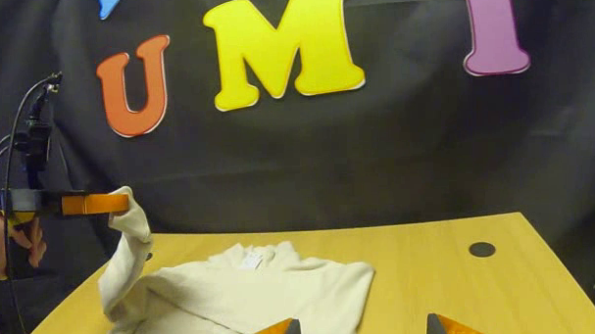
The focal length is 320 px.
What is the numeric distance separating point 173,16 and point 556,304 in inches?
42.58

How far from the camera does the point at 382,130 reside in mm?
658

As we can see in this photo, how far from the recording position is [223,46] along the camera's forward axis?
68.8 cm

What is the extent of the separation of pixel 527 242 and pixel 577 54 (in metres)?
0.516

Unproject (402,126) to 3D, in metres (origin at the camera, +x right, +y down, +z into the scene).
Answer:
(0.222, -0.101, 0.644)

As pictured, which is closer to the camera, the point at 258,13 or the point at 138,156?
the point at 258,13

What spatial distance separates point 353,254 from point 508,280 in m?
0.318

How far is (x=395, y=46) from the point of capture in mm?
595

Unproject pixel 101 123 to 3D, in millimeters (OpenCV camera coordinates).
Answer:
(-633, -163, 847)

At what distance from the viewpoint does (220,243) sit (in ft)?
2.579

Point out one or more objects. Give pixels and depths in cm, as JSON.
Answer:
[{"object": "cream knitted long-sleeved garment", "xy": [245, 318], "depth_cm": 46.7}, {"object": "light wooden worktop", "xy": [441, 300], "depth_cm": 42.1}]

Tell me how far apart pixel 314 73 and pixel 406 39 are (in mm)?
214

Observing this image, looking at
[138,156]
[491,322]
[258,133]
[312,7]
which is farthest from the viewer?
[138,156]

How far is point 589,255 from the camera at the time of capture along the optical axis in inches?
21.55

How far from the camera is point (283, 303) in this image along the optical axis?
495 mm

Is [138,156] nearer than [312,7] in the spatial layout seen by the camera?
No

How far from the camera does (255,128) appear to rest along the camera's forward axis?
2.405 ft

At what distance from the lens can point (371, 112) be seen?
25.65 inches
